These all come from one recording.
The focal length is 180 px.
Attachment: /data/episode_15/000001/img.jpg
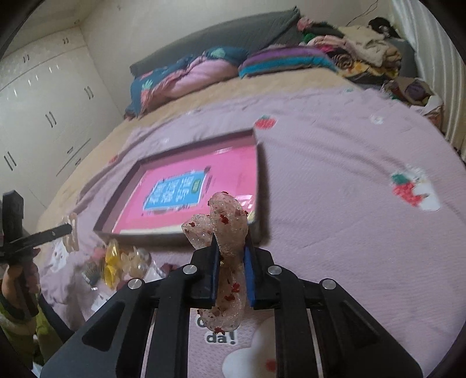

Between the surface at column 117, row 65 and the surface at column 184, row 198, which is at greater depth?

the surface at column 117, row 65

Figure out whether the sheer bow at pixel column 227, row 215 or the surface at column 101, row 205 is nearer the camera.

the sheer bow at pixel column 227, row 215

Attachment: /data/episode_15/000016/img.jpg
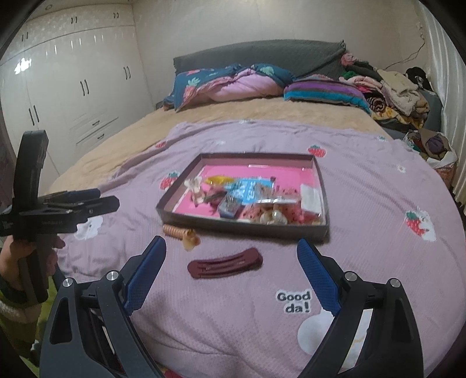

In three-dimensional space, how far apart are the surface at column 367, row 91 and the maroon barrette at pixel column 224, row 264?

approx. 1690 mm

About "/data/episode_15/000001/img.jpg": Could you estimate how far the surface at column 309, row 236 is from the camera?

approx. 186 mm

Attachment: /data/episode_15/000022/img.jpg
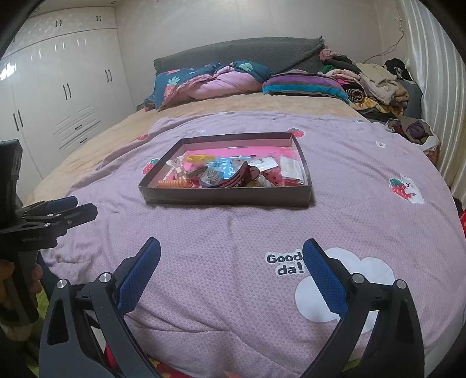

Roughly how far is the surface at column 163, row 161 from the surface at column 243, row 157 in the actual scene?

approx. 188 mm

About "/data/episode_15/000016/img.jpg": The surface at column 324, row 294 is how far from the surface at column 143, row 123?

approx. 1583 mm

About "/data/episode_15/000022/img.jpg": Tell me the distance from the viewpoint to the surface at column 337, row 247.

approx. 194 mm

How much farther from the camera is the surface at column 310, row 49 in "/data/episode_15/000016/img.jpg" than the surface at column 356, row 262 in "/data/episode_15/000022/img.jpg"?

1191 mm

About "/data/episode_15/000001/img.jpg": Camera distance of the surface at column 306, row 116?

approx. 380 mm

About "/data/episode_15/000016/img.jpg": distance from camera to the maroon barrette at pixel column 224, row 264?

approx. 250 mm

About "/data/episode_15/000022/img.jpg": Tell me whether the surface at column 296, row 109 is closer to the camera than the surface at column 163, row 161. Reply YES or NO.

NO

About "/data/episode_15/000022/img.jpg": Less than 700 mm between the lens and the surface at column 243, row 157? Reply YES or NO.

YES

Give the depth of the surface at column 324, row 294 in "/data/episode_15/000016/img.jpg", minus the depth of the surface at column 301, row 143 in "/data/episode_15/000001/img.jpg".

-238 mm

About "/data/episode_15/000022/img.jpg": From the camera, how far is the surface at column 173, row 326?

approx. 159 mm

